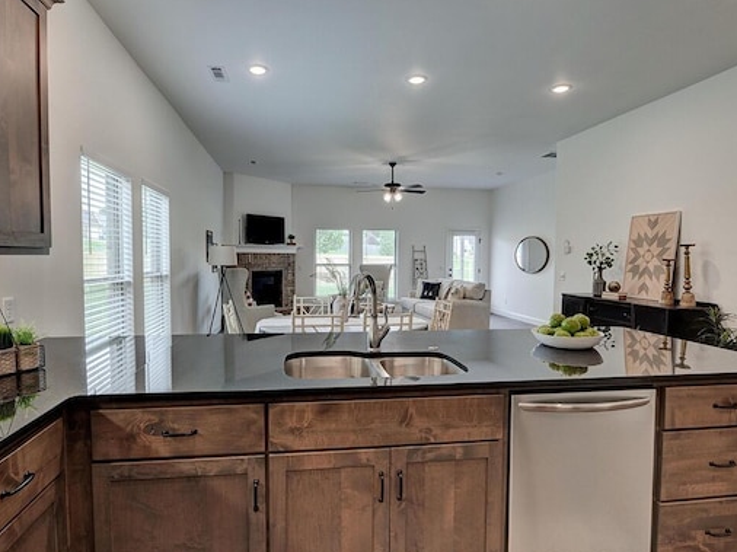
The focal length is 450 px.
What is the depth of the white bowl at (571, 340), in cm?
203.1
